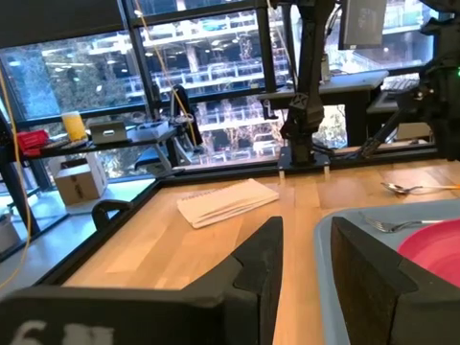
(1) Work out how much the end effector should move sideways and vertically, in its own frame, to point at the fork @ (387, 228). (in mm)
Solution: 161 to the right, 187 down
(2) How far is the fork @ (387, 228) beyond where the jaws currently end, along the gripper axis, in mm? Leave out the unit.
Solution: 329
